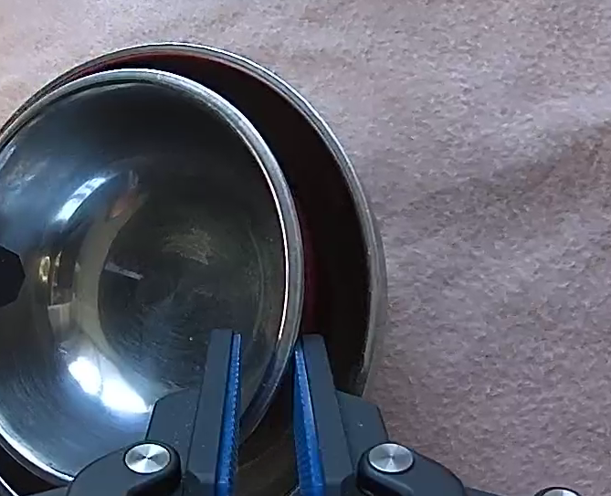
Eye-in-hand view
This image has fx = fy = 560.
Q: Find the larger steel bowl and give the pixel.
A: [354, 211]
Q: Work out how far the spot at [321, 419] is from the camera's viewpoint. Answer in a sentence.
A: I'd say 9.2 centimetres.
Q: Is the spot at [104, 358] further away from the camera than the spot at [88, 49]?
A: No
